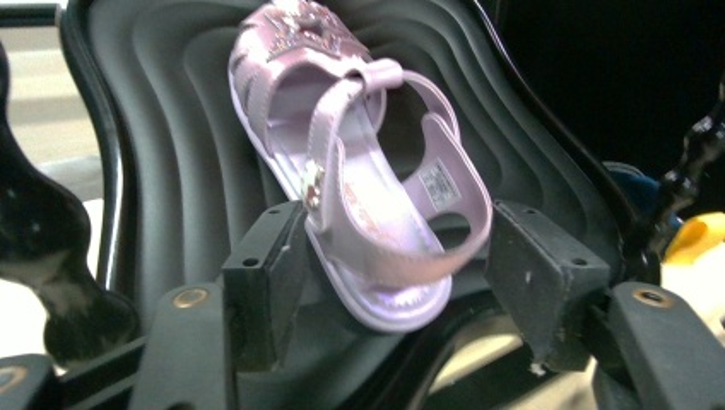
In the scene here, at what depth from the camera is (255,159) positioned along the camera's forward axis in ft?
0.613

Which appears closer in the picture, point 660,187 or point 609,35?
point 660,187

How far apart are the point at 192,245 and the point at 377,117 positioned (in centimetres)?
10.7

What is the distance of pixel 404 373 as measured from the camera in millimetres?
141

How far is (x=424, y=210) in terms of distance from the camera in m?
0.172

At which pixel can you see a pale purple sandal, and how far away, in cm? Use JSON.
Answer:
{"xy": [359, 180], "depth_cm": 17.8}

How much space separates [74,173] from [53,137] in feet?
0.544

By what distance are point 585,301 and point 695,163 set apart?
171 mm

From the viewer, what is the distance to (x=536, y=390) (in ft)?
0.794

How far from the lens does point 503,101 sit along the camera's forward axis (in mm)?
260

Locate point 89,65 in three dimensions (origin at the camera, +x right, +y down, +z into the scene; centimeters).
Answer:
(-14.0, -7.1, 18.8)

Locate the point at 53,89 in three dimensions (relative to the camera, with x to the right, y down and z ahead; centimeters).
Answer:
(-92.6, -34.6, 110.2)

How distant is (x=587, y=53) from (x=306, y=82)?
2.409 ft

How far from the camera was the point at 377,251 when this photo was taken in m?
0.119

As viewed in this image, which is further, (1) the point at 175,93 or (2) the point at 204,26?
(2) the point at 204,26

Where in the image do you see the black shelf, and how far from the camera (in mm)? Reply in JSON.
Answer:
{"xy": [171, 128], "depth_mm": 187}

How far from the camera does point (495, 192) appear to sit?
0.221m

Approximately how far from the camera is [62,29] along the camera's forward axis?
0.636ft

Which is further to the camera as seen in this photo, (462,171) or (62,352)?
(462,171)
